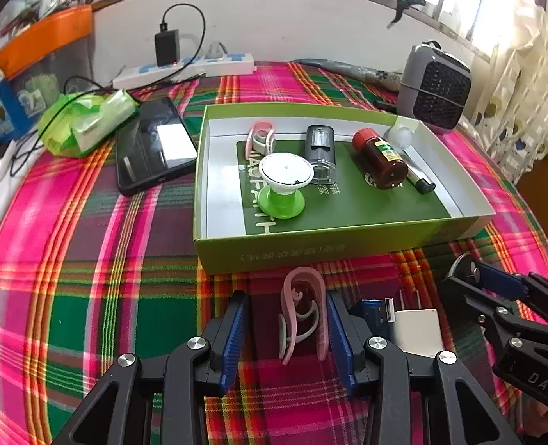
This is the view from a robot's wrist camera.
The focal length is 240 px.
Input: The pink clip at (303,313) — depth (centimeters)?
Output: 12.4
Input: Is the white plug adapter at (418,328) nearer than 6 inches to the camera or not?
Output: Yep
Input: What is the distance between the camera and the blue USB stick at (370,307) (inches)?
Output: 4.3
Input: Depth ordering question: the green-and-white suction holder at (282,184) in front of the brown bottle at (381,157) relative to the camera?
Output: Yep
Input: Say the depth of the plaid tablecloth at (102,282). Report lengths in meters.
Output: 0.123
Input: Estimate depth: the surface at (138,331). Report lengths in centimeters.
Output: 10.8
